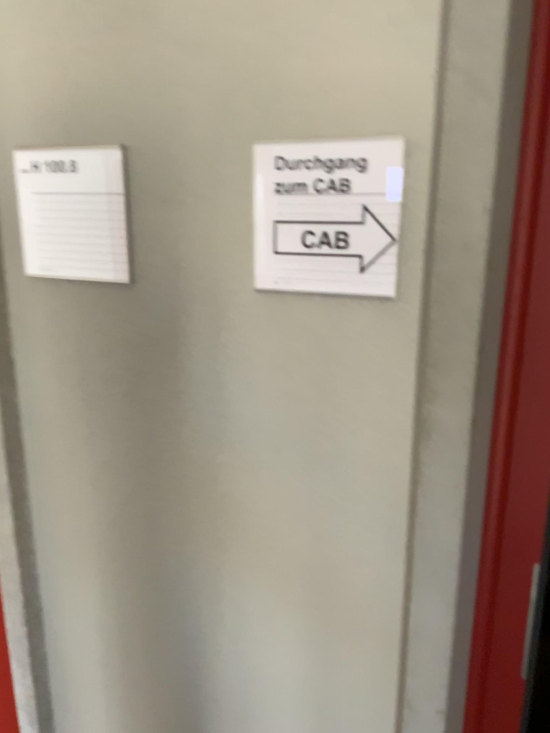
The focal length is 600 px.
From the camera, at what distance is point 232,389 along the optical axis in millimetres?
976

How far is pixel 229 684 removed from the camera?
1122mm

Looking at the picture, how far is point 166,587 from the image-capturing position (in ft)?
3.68

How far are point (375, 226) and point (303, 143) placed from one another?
152 millimetres

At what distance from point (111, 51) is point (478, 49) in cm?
54

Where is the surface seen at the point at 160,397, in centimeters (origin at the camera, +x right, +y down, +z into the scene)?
(-19, 7, 103)

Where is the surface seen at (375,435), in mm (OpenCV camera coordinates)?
(152, 115, 903)

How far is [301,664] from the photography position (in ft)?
3.45

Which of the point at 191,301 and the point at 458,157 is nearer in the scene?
the point at 458,157

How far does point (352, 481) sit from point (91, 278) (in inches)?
21.3

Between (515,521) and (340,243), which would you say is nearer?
(340,243)

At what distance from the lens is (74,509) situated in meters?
1.16

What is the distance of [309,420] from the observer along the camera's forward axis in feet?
3.08

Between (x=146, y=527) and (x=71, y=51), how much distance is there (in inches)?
31.8

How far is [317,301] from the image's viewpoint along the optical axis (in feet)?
2.92

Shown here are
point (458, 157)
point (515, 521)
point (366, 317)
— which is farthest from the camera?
point (515, 521)

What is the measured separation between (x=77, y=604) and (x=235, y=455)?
52 centimetres

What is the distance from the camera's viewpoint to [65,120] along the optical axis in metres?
0.97

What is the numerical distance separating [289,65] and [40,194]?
476 millimetres

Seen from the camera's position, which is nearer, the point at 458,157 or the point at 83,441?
the point at 458,157

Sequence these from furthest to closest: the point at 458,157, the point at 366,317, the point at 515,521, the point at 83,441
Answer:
the point at 83,441
the point at 515,521
the point at 366,317
the point at 458,157

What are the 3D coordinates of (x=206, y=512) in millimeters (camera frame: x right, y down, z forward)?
(-117, 268, 1049)

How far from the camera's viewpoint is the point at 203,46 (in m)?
0.86
